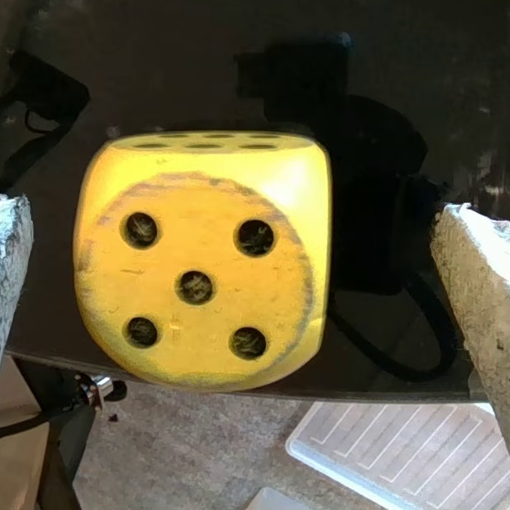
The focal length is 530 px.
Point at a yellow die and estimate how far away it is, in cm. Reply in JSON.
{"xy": [201, 243], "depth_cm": 11.0}
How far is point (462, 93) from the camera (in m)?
0.138
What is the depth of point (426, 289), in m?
0.154
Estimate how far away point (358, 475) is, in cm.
64.7
